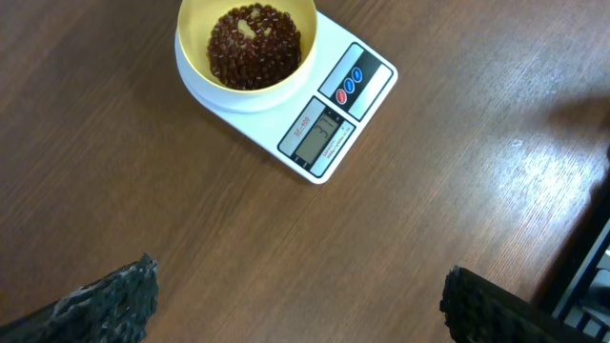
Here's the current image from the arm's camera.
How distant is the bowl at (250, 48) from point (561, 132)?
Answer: ~35.0 cm
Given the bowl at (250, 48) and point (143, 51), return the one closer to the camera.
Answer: the bowl at (250, 48)
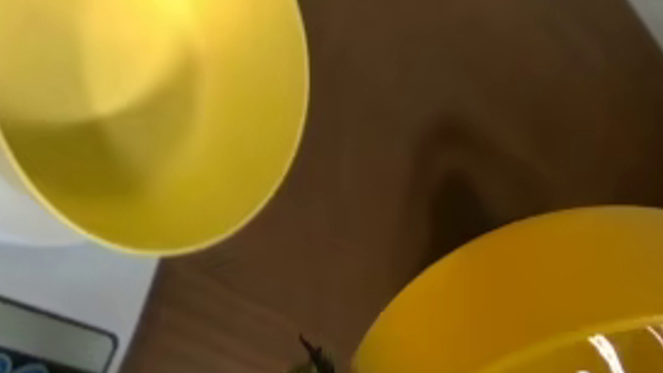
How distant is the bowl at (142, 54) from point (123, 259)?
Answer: ~7.7 cm
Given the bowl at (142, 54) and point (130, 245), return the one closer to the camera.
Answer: point (130, 245)
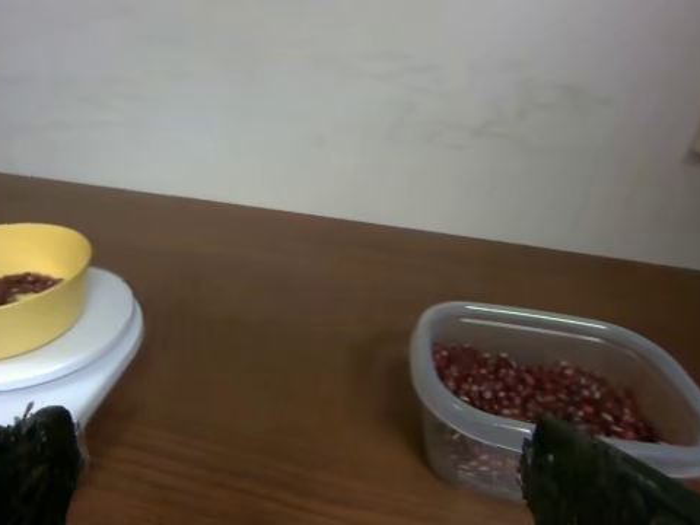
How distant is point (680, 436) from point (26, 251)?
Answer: ~44.7 cm
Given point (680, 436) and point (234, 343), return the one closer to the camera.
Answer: point (680, 436)
